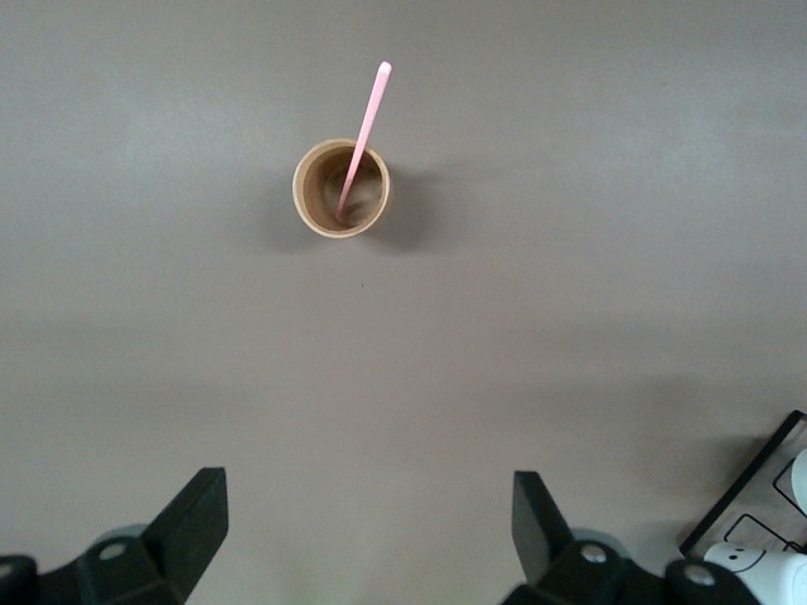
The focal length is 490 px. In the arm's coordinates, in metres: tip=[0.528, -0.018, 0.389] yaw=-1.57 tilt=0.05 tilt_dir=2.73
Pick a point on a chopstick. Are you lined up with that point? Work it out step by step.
Chopstick: at (366, 125)
Going straight down, the gripper lands at: (400, 300)
Gap right in the picture: about -0.020 m
Gap up in the picture: about 0.159 m
Picture right, in the arm's axes = (cos(yaw), sin(yaw)) = (cos(-1.57), sin(-1.57)) = (0.001, -1.000)
Picture up, in the arm's axes = (-sin(yaw), cos(yaw)) = (1.000, 0.001)
Move = gap right * picture right + gap up * picture up = -0.020 * (0.001, -1.000) + 0.159 * (1.000, 0.001) = (0.159, 0.020) m
Goal = tip + move = (0.528, -0.018) + (0.159, 0.020) = (0.687, 0.002) m
Distance to move = sqrt(0.159^2 + 0.020^2) = 0.160 m
Lined up (within 0.02 m)? 0.160 >= 0.02, so no
